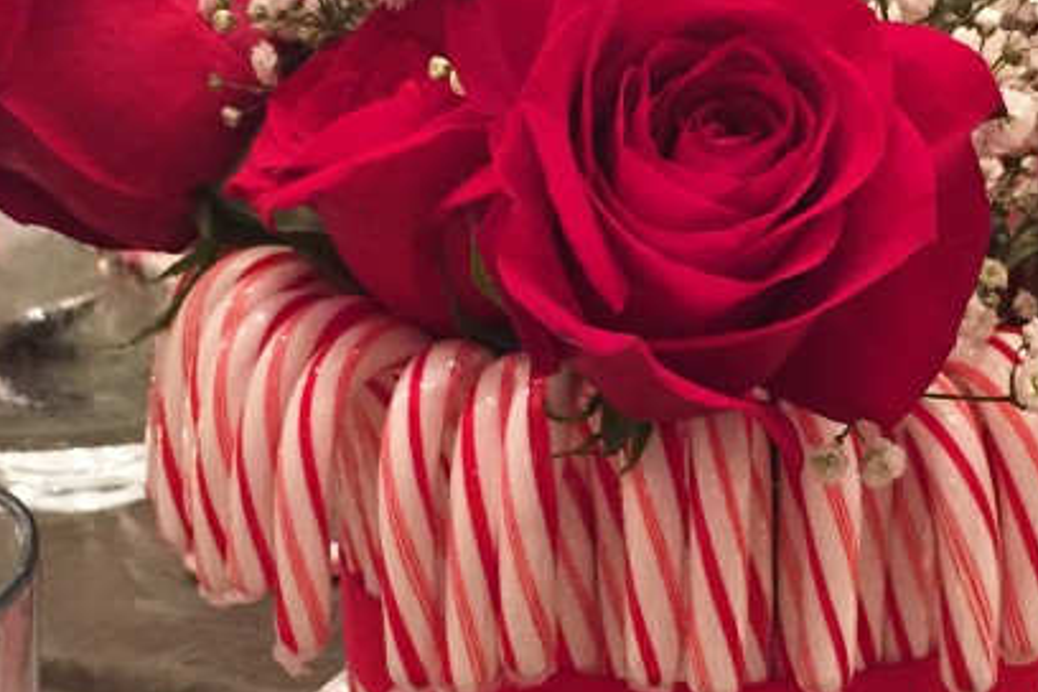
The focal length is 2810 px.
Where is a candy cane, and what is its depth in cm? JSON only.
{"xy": [314, 477], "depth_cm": 43.7}
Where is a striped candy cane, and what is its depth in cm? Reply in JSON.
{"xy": [421, 512], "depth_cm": 43.1}
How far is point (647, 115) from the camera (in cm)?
39.8
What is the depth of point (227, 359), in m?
0.44
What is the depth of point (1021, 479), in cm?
43.3
